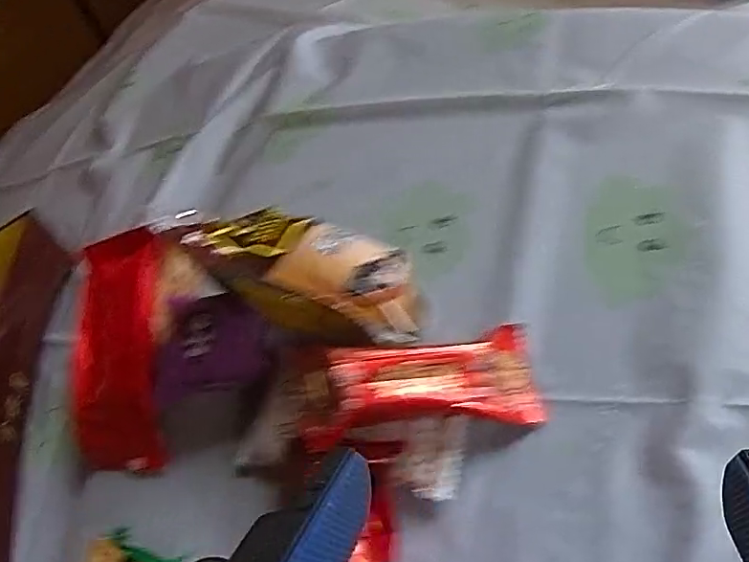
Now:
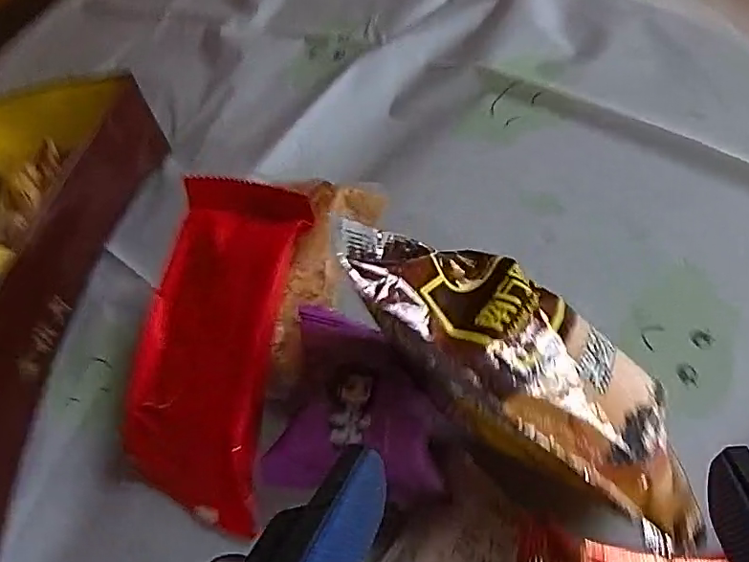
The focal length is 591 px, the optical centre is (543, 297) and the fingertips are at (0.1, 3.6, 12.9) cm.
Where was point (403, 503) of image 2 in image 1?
[244, 387]
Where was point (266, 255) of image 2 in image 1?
[135, 274]
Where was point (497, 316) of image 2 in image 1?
[262, 235]
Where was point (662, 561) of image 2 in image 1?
[407, 349]
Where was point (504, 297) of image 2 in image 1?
[266, 225]
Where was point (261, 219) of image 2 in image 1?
[130, 254]
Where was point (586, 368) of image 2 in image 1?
[323, 247]
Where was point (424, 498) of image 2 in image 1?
[258, 379]
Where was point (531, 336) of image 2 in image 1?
[285, 240]
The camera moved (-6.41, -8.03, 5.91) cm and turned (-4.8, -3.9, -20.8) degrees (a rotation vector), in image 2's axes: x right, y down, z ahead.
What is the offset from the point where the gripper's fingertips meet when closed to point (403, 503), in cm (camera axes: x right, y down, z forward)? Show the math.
Same point in image 1: (244, 387)
Lens distortion: large, but it mostly cancels out here
With the camera's turn undone = (244, 387) rotated by (4.8, 3.9, 20.8) degrees = (289, 235)
Shift in y = 235 − 503 = -268 px
Pixels from centre = 235 − 297 = -62 px
Depth = (focal length × move down − pixels from centre × move ahead) ÷ shift = (591 × (-8.03) − (-62) × 5.91) ÷ (-268) = (-4745.73 − (-366.42)) ÷ (-268) = -4379.31 ÷ (-268) = 16.3 cm
Right of the camera ≈ -4.1 cm
Down from the camera ≈ 6.0 cm
Offset = (right, down, depth) − fingertips = (-4.1, 6.0, 16.3) − (0.1, 3.6, 12.9) = (-4.2, 2.4, 3.4) cm
Between the fingers? no
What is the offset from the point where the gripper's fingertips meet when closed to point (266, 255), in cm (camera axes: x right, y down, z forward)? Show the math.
Same point in image 1: (135, 274)
Lens distortion: too large to triangulate
Estimated depth ≈ 17.3 cm
Right of the camera ≈ -8.8 cm
Down from the camera ≈ -1.4 cm
Offset = (right, down, depth) − fingertips = (-8.8, -1.4, 17.3) − (0.1, 3.6, 12.9) = (-8.9, -5.0, 4.4) cm
Between the fingers? no
